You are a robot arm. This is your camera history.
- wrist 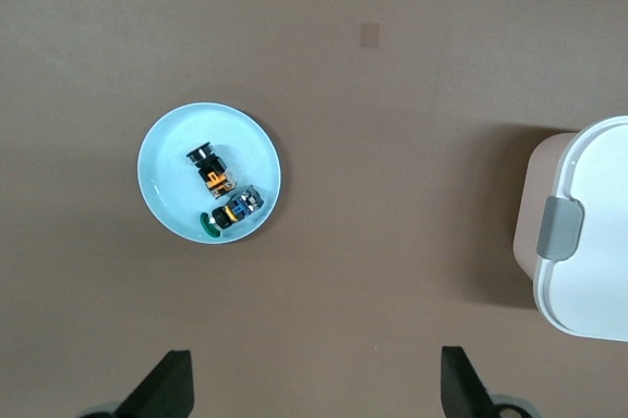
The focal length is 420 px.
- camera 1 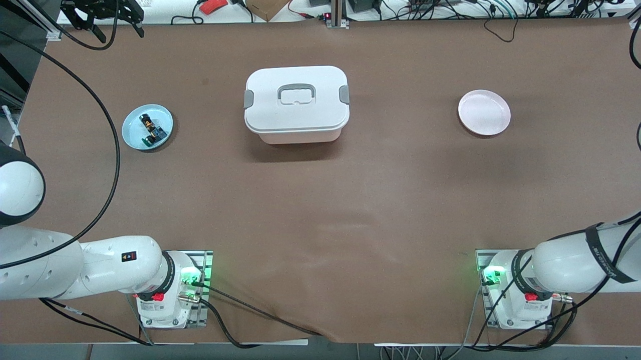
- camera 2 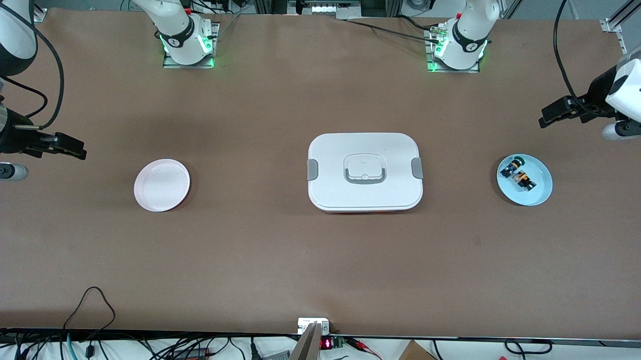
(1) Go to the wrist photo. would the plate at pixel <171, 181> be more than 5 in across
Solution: yep
